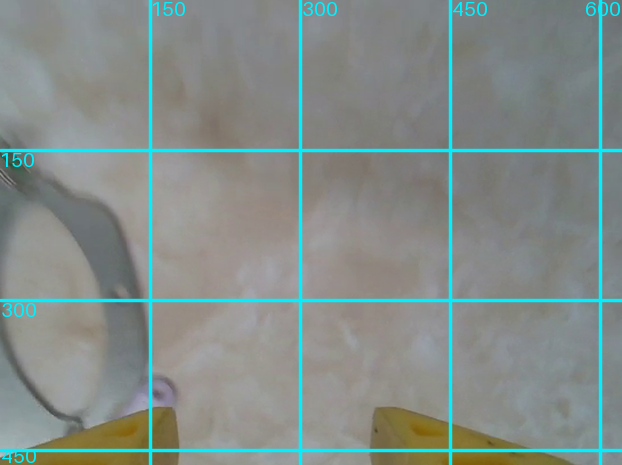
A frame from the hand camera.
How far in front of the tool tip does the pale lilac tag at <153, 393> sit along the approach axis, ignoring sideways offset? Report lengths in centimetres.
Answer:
Roughly 11.9 centimeters.
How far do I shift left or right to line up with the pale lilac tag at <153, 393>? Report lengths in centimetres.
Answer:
Should be 6.5 centimeters to the left.
